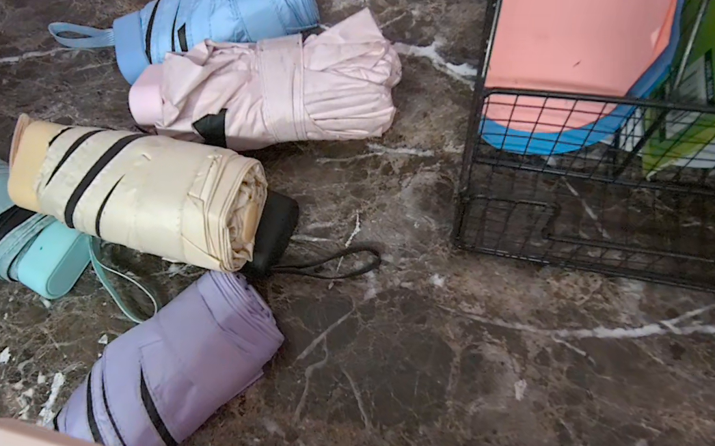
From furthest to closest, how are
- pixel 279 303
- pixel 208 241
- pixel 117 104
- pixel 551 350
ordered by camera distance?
1. pixel 117 104
2. pixel 279 303
3. pixel 551 350
4. pixel 208 241

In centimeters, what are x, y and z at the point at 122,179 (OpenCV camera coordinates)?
(-13.2, -2.1, 25.7)

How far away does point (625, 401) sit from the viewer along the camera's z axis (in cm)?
25.6

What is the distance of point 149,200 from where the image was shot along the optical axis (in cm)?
25.1

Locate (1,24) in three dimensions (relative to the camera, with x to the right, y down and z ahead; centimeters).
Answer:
(-32.1, -16.4, 42.6)

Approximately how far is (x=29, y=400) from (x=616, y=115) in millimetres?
406

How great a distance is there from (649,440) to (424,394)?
0.124m

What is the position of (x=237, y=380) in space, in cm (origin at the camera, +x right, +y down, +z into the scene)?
(-7.0, 8.7, 25.9)

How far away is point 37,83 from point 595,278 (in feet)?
1.490

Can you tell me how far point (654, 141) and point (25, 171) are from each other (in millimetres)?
389

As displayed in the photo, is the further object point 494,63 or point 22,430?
point 494,63

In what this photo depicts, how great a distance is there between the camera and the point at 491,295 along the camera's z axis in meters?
0.287

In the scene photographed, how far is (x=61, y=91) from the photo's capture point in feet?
1.275

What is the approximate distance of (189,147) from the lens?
26.5 centimetres

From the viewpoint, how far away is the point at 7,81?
1.309ft

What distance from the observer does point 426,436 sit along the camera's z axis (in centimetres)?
25.8

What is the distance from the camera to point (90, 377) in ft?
0.834

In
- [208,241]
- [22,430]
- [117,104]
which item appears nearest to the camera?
[22,430]

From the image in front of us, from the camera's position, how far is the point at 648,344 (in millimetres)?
267

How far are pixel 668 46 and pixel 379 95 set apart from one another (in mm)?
152

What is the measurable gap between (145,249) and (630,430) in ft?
0.952

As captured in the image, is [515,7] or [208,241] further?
[515,7]

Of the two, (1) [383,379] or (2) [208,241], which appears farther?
(1) [383,379]
